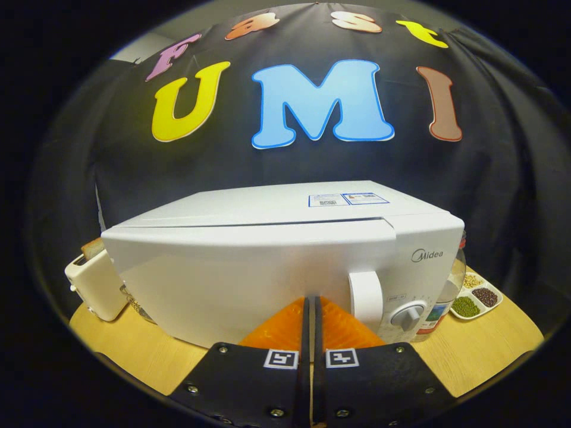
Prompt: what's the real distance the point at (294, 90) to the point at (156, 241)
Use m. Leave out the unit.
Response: 0.47

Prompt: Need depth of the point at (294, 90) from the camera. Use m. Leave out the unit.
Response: 0.39

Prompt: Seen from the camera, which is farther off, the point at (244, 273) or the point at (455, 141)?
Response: point at (455, 141)

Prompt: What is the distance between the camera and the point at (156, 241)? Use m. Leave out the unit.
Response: 0.14

